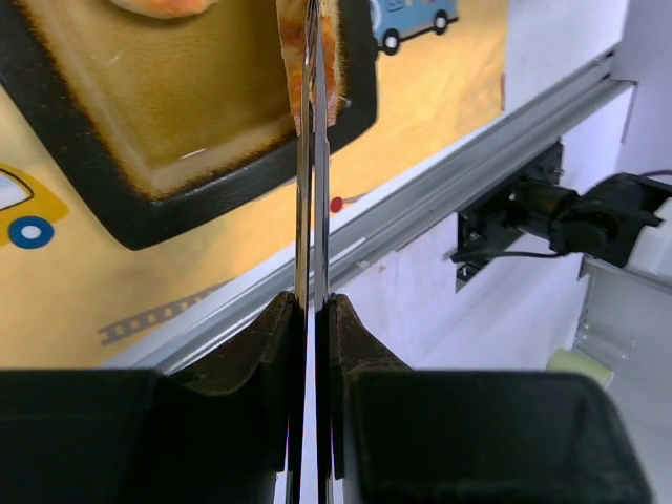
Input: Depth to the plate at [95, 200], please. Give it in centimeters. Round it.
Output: 20
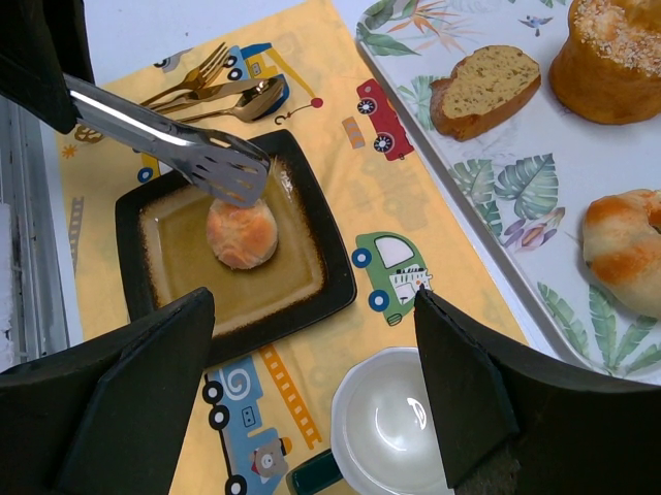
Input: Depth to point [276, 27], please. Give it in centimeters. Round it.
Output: 49
